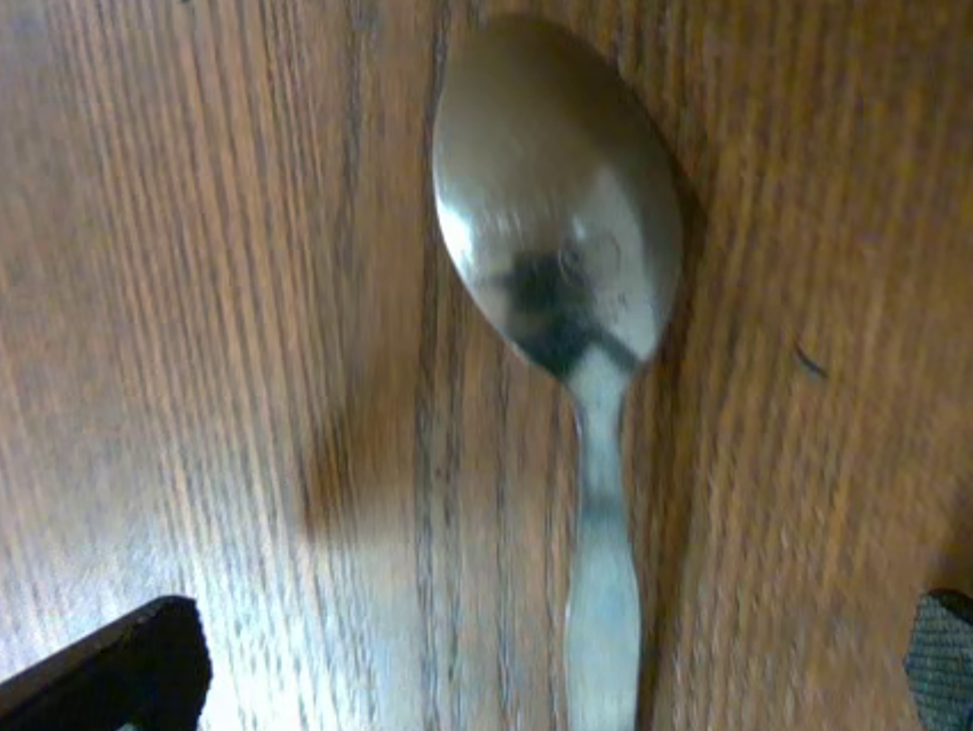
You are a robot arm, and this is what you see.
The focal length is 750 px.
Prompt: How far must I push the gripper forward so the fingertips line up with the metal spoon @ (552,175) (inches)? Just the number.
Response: 0.5

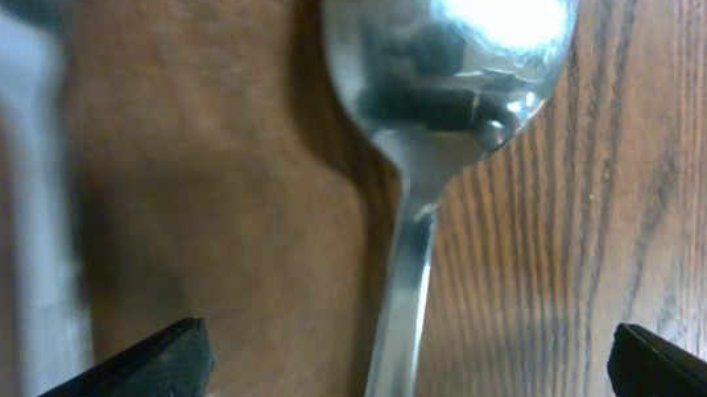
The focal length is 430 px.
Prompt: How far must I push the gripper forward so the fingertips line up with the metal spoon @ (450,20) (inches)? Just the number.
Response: 0.2

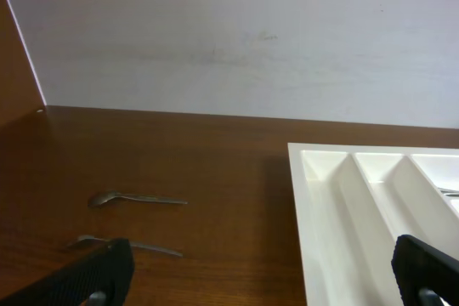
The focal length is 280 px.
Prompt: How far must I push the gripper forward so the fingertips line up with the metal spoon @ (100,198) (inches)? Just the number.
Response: 9.2

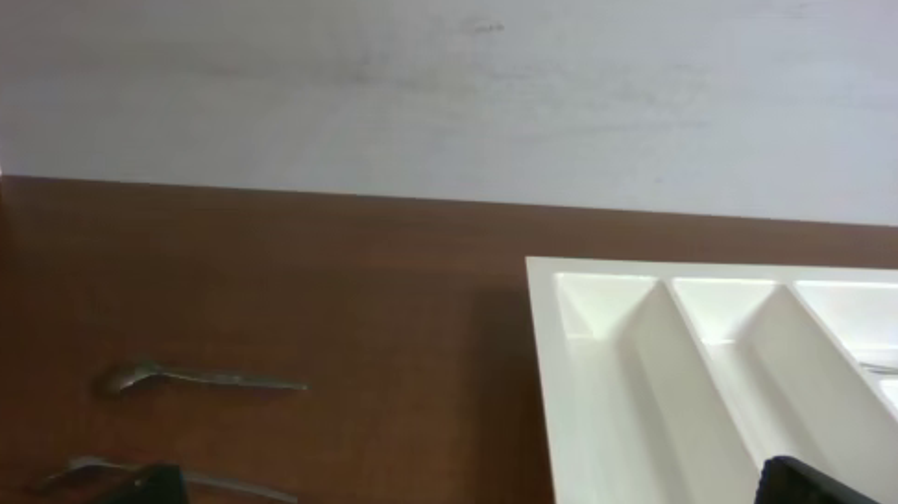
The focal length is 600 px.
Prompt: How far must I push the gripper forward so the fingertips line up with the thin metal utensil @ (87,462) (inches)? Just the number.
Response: 6.5

